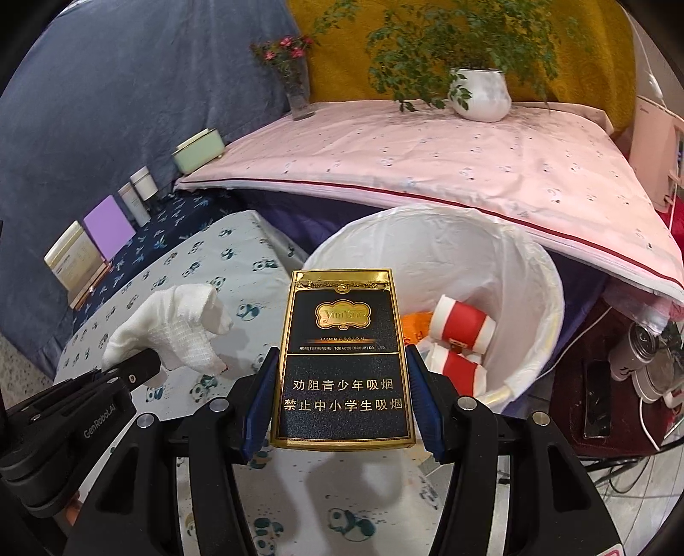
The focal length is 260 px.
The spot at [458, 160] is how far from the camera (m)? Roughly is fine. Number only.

0.35

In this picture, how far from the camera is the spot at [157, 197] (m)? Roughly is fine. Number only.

0.85

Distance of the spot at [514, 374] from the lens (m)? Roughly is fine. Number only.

0.15

